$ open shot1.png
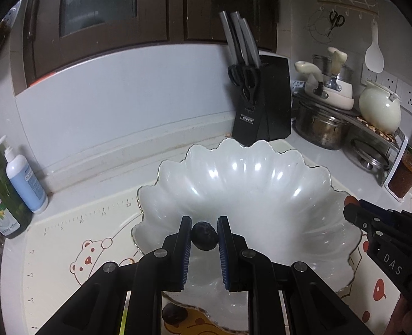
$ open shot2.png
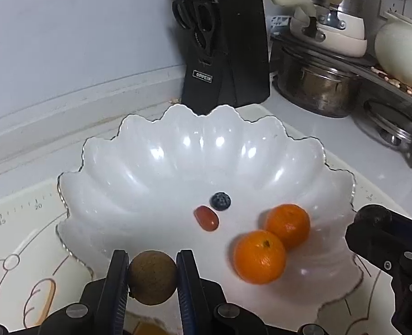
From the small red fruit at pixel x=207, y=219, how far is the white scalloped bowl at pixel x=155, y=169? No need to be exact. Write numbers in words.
ninety millimetres

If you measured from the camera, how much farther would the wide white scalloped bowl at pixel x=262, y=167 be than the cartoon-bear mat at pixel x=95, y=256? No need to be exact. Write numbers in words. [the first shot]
one hundred three millimetres

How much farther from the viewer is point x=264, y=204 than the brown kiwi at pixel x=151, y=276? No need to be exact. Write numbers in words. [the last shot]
two hundred fifteen millimetres

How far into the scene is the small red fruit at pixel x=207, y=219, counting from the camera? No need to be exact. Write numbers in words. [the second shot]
two hundred seventy-six millimetres

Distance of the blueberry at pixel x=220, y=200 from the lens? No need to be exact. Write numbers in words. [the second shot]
two hundred ninety-six millimetres

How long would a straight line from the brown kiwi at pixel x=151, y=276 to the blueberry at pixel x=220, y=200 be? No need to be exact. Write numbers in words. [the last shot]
one hundred ninety-seven millimetres

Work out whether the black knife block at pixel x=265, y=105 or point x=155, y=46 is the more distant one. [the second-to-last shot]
the black knife block at pixel x=265, y=105

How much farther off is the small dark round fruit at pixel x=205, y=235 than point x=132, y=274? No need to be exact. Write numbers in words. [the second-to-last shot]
forty-five millimetres

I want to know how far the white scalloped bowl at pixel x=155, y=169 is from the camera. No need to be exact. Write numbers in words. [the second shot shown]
three hundred twenty-four millimetres

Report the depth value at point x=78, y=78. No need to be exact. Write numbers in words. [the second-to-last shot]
two hundred twenty-nine millimetres

